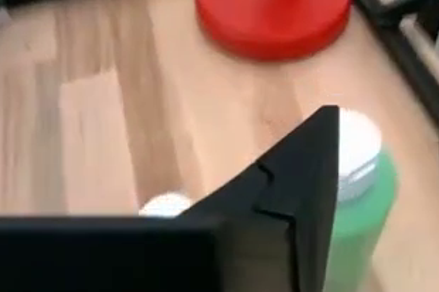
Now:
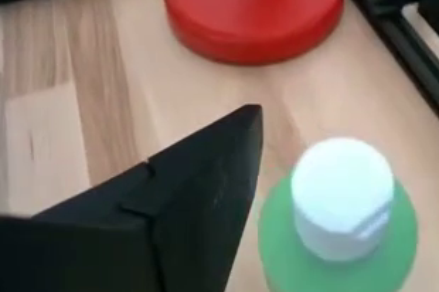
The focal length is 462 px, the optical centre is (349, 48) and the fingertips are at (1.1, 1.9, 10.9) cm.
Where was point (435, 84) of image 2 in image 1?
[425, 87]
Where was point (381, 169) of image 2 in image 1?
[372, 133]
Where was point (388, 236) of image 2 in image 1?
[375, 185]
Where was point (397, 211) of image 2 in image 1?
[381, 170]
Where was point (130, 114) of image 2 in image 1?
[164, 101]
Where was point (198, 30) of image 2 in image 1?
[223, 30]
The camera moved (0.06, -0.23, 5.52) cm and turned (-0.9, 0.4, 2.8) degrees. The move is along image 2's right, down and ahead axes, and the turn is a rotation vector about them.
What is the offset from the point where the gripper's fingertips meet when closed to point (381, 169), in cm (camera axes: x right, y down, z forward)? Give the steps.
In image 1: (372, 133)
Lens distortion: small
Without the rotation = (372, 133) rotated by (0.9, -0.4, -2.8) degrees = (373, 124)
Shift in y = 124 - 169 = -45 px
Pixels from centre = 124 - 48 = 76 px
Depth = (focal length × move down - pixels from centre × move ahead) / shift = (462 × (-0.23) - 76 × 5.52) / (-45) = (-106.26 - 419.52) / (-45) = -525.78 / (-45) = 11.7 cm
Right of the camera = (x - centre x) × depth / focal length = (381 - 349) × 11.7 / 462 = 0.8 cm
Down from the camera = (y - centre y) × depth / focal length = (169 - 48) × 11.7 / 462 = 3.1 cm
Offset = (right, down, depth) - fingertips = (0.8, 3.1, 11.7) - (1.1, 1.9, 10.9) = (-0.3, 1.2, 0.8) cm
If I closed now, would that point be between the fingertips? maybe
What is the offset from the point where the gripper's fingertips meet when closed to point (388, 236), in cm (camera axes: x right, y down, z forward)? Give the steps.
In image 1: (375, 185)
Lens distortion: small
Without the rotation = (375, 185) rotated by (0.9, -0.4, -2.8) degrees = (378, 176)
Shift in y = 176 - 236 = -60 px
Pixels from centre = 176 - 48 = 128 px
Depth = (focal length × move down - pixels from centre × move ahead) / shift = (462 × (-0.23) - 128 × 5.52) / (-60) = (-106.26 - 706.56) / (-60) = -812.82 / (-60) = 13.5 cm
Right of the camera = (x - centre x) × depth / focal length = (388 - 349) × 13.5 / 462 = 1.1 cm
Down from the camera = (y - centre y) × depth / focal length = (236 - 48) × 13.5 / 462 = 5.5 cm
Offset = (right, down, depth) - fingertips = (1.1, 5.5, 13.5) - (1.1, 1.9, 10.9) = (0.0, 3.6, 2.6) cm
If I closed now, would that point be between the fingertips? no
